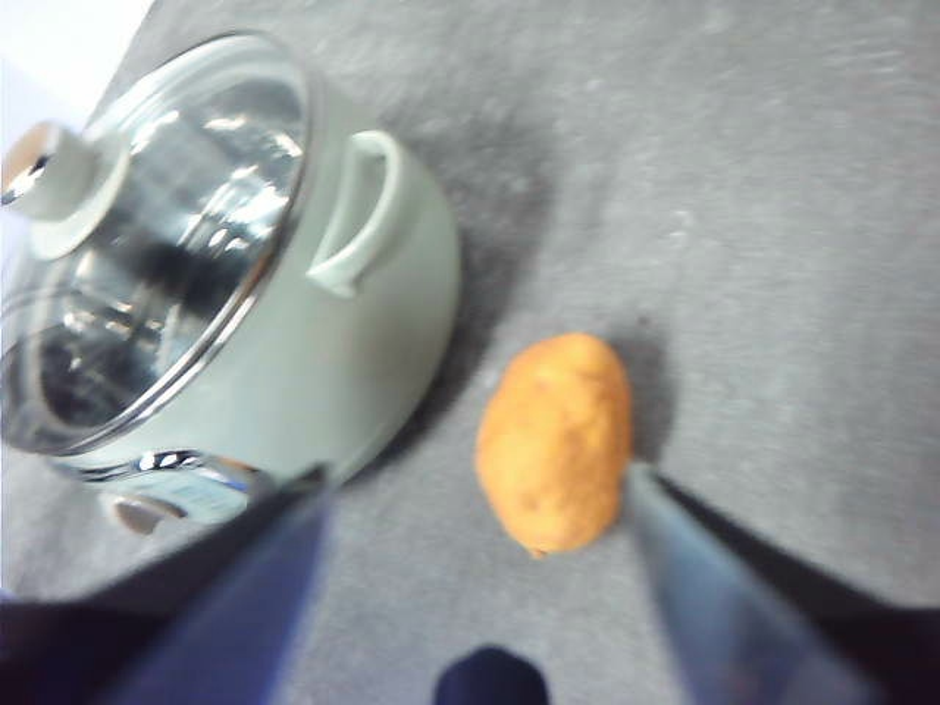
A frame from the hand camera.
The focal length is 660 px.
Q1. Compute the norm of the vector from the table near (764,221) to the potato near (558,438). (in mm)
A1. 148 mm

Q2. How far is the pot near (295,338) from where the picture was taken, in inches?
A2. 11.1 in

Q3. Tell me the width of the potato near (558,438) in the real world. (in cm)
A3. 6.7 cm

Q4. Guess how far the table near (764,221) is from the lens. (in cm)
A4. 31.3 cm

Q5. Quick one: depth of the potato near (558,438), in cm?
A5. 26.5 cm

